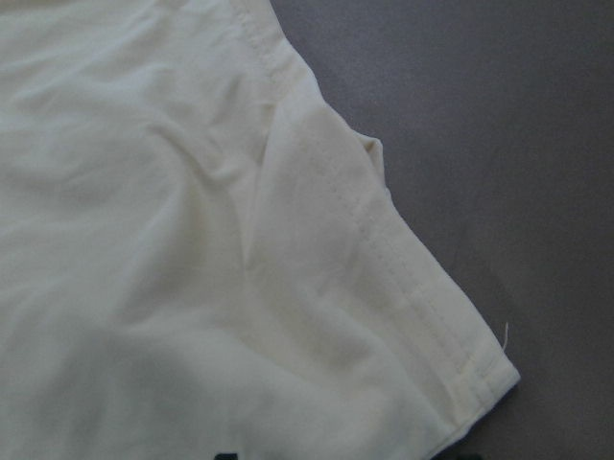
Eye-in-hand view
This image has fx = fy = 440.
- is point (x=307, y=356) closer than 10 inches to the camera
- Yep.
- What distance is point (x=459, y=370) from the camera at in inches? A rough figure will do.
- In this image, the depth of point (x=459, y=370) is roughly 7 inches.
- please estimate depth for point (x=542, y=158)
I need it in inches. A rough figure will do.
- The range from the camera to point (x=542, y=158) is 8 inches.
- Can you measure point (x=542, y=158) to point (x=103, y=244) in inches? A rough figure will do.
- Measured in 3D, the distance from point (x=542, y=158) to point (x=103, y=244) is 8 inches.
